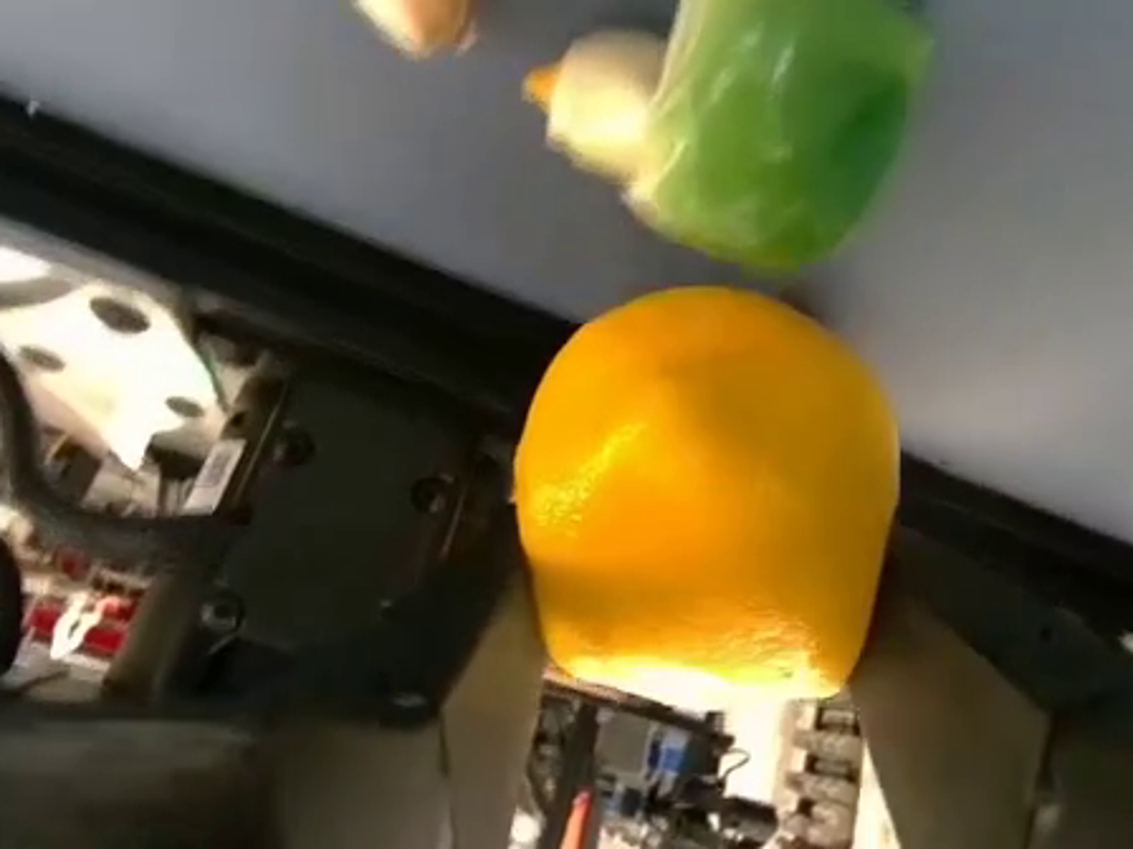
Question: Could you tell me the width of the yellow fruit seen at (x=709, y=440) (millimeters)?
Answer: 42 millimeters

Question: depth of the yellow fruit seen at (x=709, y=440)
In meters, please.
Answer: 0.081 meters

